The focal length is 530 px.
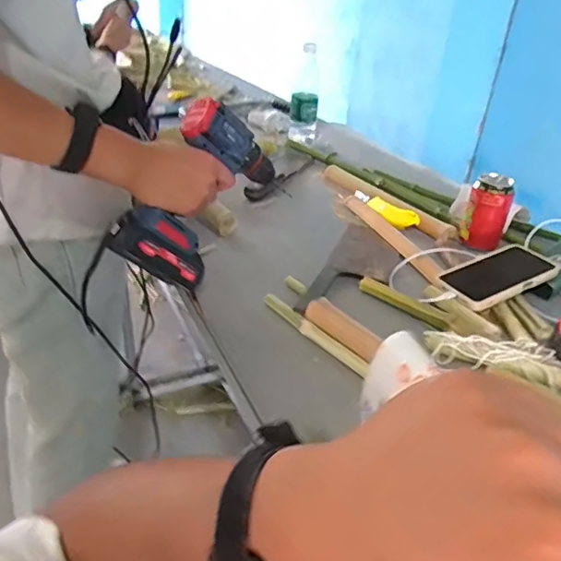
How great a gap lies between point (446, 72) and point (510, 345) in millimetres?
1216

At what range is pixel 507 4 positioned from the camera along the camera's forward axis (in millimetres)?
1458

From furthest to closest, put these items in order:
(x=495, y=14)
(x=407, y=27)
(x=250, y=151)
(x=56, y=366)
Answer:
(x=407, y=27) → (x=495, y=14) → (x=56, y=366) → (x=250, y=151)

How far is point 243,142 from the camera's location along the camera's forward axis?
67.5 cm

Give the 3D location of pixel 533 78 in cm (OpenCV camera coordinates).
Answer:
(71.5, -56.9, 148.7)

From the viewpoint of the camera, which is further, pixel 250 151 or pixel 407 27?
pixel 407 27

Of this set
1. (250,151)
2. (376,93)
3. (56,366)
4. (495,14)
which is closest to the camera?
(250,151)

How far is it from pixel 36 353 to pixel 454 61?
4.606ft

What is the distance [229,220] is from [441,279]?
1.111 feet

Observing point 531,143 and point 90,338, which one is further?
point 531,143

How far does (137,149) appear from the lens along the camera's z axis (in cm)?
58.6

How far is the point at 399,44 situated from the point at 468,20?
0.260 metres

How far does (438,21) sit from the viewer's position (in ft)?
4.990

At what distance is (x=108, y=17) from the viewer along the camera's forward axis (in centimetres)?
151.3

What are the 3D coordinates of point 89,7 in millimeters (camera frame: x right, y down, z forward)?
(-746, -1067, 2062)

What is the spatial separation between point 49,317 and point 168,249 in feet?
0.739

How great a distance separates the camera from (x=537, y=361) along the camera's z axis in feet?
1.958

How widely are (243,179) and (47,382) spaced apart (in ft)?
1.563

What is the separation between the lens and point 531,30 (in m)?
1.447

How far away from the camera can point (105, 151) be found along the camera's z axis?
56.0 centimetres

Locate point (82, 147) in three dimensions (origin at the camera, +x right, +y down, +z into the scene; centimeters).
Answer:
(-20.8, -14.0, 55.5)

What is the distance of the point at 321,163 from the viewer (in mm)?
1161

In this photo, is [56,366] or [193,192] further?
[56,366]
